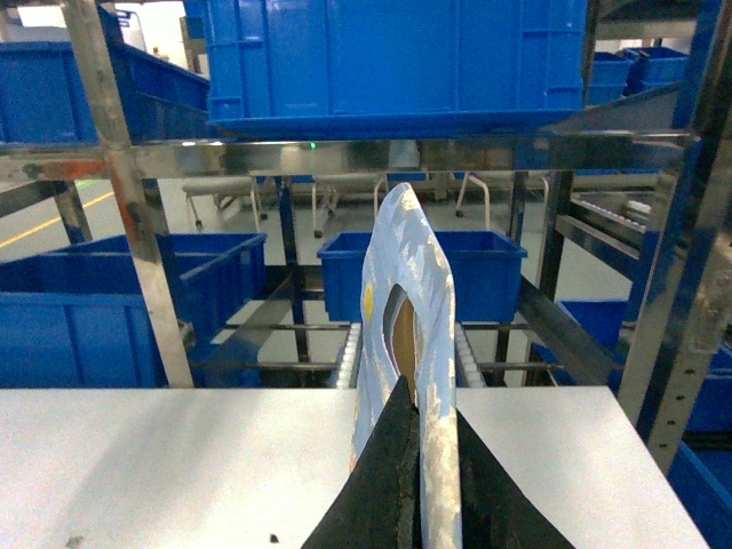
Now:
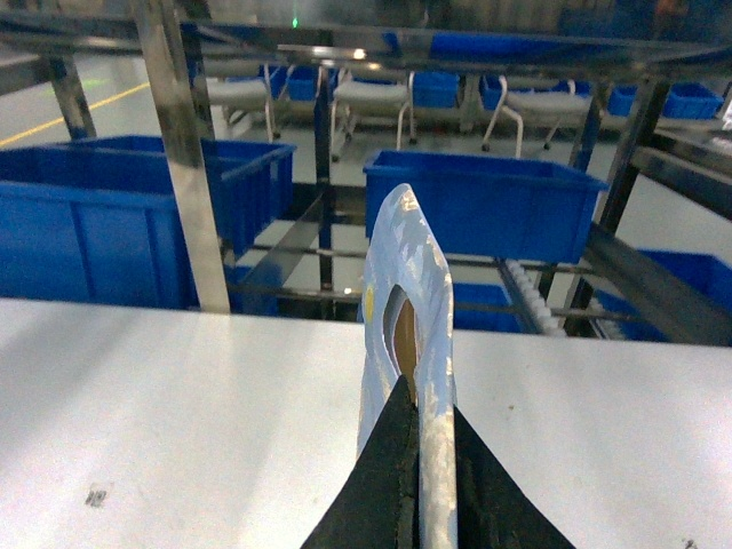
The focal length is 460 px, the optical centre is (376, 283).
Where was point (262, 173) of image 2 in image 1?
[232, 262]
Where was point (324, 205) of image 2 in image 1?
[294, 283]
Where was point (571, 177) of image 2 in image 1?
[501, 246]
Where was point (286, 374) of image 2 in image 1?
[235, 434]
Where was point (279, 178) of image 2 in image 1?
[252, 264]
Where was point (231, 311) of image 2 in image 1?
[194, 386]
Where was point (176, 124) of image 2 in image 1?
[142, 245]
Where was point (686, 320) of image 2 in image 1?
[591, 364]
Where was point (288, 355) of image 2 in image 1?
[239, 418]
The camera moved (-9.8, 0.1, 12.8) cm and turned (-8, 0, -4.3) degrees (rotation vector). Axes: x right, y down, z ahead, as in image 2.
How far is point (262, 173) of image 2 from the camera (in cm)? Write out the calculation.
In image 1: (232, 262)
Lens distortion: small
Without the rotation = (232, 262) rotated by (8, 0, 4.3) degrees = (234, 186)
Parallax in x = 234 - 262 = -28 px
Pixels from centre = 234 - 376 = -142 px
Depth = (focal length * move right - pixels from centre * move ahead) / parallax = (460 * (-9.8) - (-142) * 12.8) / (-28) = (-4508 - (-1817.6)) / (-28) = -2690.4 / (-28) = 96.1 cm
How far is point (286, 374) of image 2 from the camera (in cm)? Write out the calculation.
In image 1: (235, 434)
Lens distortion: small
Without the rotation = (235, 434) rotated by (8, 0, 4.3) degrees = (231, 355)
Parallax in x = 231 - 286 = -55 px
Pixels from centre = 231 - 376 = -145 px
Depth = (focal length * move right - pixels from centre * move ahead) / parallax = (460 * (-9.8) - (-145) * 12.8) / (-55) = (-4508 - (-1856)) / (-55) = -2652 / (-55) = 48.2 cm
